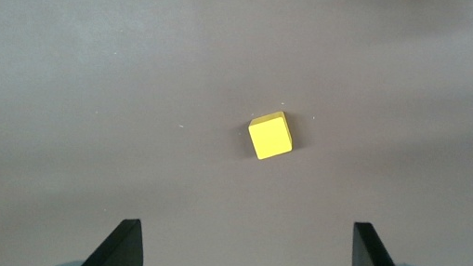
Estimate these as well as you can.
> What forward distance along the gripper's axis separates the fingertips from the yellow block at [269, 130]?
0.324 m
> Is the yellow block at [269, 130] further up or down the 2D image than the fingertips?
Up
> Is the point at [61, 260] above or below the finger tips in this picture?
Below
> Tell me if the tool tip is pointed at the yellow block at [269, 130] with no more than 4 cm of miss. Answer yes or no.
Yes
